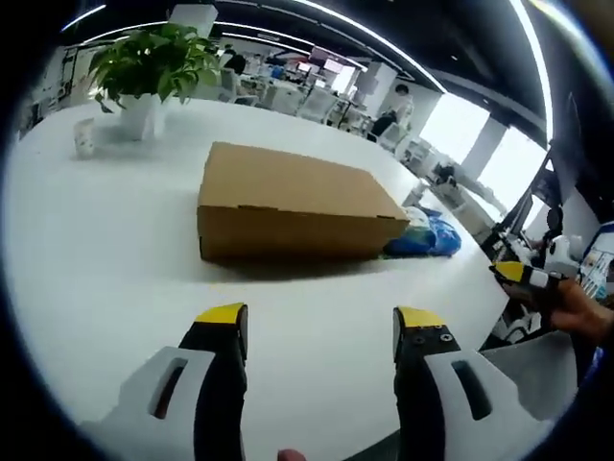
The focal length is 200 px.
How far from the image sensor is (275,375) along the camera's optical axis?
154 mm

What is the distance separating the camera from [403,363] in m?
0.07

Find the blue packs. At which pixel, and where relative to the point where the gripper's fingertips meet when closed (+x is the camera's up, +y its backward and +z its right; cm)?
(426, 235), offset (2.4, -25.5, 23.3)

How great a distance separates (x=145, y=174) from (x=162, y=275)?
0.751 ft

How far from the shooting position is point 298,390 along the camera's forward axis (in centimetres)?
14.8

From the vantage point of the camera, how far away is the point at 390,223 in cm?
27.8

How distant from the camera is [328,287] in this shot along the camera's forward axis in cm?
26.1

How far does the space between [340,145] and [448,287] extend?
681mm

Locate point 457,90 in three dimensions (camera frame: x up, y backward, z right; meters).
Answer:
(3.655, -3.702, 3.923)

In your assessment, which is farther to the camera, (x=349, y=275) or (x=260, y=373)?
(x=349, y=275)

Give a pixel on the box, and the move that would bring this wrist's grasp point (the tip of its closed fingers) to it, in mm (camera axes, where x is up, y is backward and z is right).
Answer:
[289,202], offset (73, -94, -26)

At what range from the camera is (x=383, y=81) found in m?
4.93

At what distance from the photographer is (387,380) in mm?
177

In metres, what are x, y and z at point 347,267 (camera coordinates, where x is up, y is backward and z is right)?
(-0.068, -0.303, 0.049)

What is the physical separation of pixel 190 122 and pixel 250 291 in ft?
1.94

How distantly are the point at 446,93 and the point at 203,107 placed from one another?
629.7 cm

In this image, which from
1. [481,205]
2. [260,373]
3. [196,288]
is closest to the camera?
[260,373]

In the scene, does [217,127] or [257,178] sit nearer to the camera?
[257,178]

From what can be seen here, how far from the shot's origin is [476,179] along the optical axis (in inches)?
144.88
